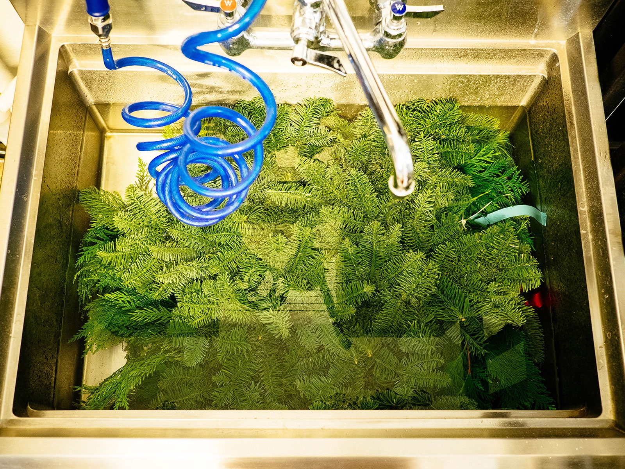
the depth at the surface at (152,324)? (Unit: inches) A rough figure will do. 22
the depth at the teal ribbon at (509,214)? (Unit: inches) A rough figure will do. 24
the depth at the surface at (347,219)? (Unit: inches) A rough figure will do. 23
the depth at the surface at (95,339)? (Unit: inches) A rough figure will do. 22
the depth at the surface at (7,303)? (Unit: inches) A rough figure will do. 20
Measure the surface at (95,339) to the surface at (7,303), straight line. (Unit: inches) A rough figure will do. 4
